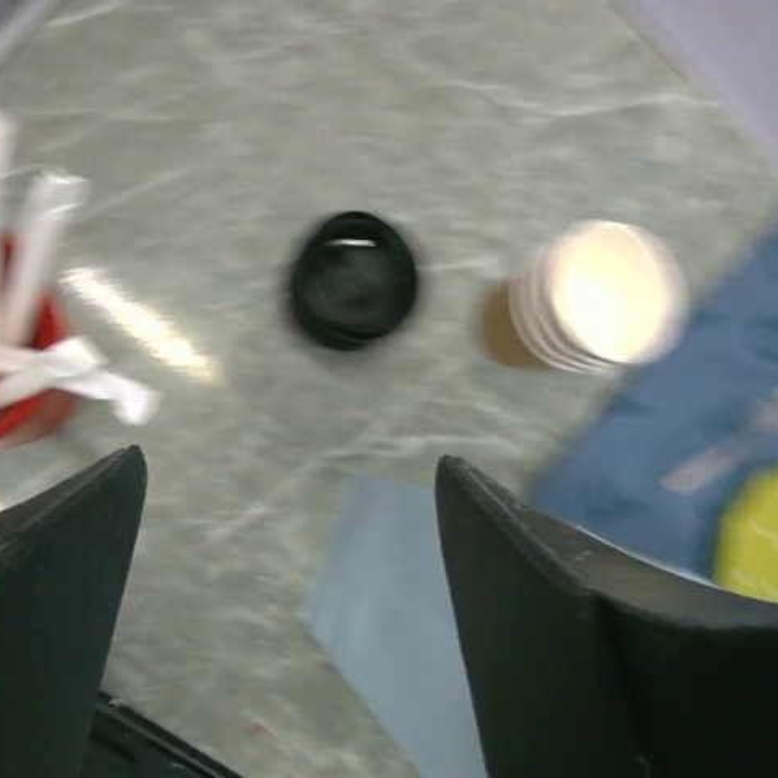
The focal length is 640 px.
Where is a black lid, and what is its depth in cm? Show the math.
Position in the image: (354, 274)
Edge pixels: (324, 343), (385, 222)
Apparent span = √((385 - 324)² + (343 - 222)²) = 136 px
Real span ≈ 9.2 cm
Distance from the camera = focal length · real span / apparent span = 640 · 9.2 / 136 = 43.3 cm
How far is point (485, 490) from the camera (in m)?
0.117
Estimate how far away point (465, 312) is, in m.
0.507
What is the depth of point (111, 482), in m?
0.126
